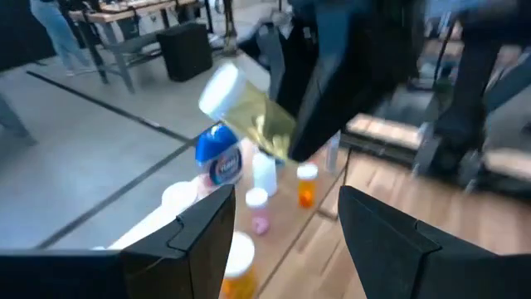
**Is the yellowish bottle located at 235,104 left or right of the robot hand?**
Left

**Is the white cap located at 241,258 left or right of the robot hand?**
Left

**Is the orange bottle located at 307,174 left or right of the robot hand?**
Right

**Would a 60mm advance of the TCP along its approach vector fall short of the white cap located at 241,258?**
Yes

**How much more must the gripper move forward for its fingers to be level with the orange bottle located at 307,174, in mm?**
221mm

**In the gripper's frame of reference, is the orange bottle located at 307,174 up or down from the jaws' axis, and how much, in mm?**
91mm down

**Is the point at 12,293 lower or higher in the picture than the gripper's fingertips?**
Lower

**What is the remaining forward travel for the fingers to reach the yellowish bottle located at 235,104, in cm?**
3.7cm

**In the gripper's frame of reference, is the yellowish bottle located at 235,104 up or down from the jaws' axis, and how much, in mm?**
32mm up

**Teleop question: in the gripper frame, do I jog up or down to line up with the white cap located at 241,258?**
Down

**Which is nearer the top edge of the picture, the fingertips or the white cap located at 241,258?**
The fingertips

